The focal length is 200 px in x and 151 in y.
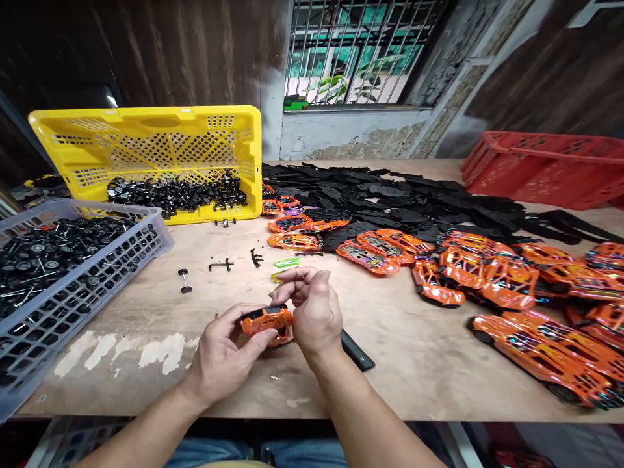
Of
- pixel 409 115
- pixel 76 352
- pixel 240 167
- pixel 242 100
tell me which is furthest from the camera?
pixel 409 115

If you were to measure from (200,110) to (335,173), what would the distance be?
2.104ft

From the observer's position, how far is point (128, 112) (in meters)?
0.31

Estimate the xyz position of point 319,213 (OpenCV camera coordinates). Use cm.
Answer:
(1.4, -7.8, 62.7)

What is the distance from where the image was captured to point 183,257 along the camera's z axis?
403mm

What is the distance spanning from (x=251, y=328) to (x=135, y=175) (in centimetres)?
66.4

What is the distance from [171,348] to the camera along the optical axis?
25.6 cm

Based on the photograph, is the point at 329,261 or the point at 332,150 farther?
the point at 332,150

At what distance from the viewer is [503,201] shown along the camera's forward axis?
923 mm

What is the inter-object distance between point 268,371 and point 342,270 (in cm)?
27.8

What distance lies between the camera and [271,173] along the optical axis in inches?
35.87

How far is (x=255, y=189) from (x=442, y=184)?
745 mm

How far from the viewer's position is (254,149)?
469 mm

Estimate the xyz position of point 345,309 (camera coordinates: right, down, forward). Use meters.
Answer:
(0.050, 0.173, 0.394)

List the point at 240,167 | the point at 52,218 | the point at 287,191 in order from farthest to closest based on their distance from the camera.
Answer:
the point at 287,191 → the point at 240,167 → the point at 52,218

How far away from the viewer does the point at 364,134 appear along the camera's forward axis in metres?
2.09

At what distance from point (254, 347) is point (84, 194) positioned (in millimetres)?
589

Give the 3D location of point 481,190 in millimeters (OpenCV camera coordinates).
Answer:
(580, -214, 983)

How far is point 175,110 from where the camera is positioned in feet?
1.15

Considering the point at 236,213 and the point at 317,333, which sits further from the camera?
the point at 236,213

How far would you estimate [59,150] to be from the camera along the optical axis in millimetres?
280

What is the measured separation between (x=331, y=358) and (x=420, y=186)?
34.08 inches

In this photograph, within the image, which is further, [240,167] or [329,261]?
[240,167]
